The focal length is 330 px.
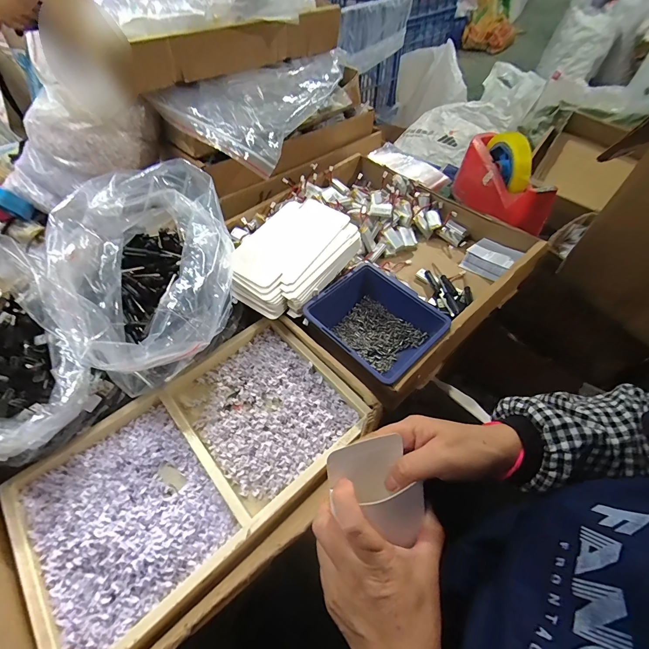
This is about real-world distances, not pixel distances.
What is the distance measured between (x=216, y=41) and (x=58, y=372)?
49.4 cm

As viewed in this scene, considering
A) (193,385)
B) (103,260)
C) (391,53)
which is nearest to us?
(103,260)

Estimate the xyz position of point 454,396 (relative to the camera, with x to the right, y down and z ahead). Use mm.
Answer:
(311, 173, 800)

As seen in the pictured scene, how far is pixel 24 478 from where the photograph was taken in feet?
1.079

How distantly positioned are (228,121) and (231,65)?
0.388ft

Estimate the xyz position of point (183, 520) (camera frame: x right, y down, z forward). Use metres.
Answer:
(-0.129, 0.180, 0.307)

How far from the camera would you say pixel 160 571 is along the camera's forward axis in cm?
28.0

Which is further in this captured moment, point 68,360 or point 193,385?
point 193,385

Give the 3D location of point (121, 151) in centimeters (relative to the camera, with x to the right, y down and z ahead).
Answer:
(-32.4, -27.7, 53.3)

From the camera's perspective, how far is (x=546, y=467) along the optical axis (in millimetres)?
284

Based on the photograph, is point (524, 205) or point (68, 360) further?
point (524, 205)

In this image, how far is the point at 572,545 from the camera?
22.3 cm

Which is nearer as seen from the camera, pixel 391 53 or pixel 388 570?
pixel 388 570

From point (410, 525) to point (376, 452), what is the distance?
0.220ft

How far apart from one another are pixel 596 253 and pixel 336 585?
0.724 meters

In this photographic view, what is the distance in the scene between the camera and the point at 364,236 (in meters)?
0.528

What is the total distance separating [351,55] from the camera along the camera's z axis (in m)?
1.377

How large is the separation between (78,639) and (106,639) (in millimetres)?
21

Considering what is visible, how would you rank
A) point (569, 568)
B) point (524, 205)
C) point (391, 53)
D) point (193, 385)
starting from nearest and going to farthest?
point (569, 568) → point (193, 385) → point (524, 205) → point (391, 53)

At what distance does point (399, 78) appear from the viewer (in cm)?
169.4

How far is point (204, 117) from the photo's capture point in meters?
0.486

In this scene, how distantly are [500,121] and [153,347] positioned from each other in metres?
1.378

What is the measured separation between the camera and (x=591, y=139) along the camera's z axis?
3.284ft
